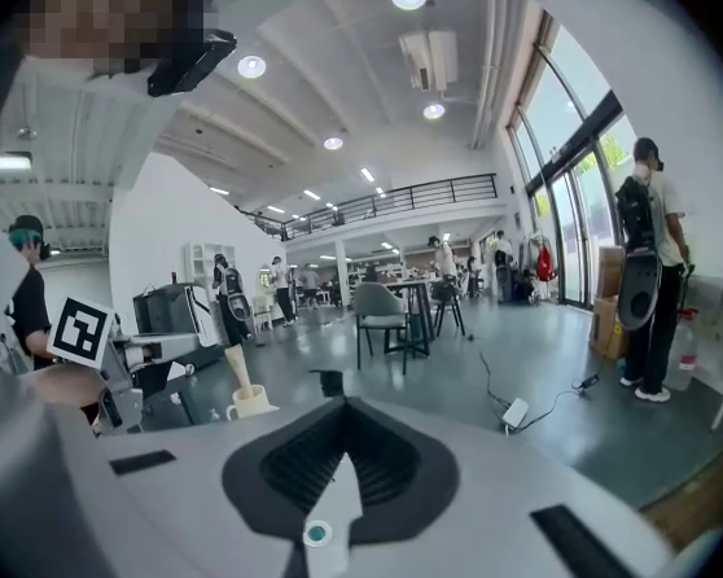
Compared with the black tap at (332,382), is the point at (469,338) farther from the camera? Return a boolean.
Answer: true
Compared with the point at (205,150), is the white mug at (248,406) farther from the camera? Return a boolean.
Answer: false
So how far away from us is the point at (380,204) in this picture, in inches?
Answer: 253 in
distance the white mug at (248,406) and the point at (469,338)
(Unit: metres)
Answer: 2.38 m
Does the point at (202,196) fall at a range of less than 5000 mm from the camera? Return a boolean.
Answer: true
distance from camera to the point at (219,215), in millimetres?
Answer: 3217 mm
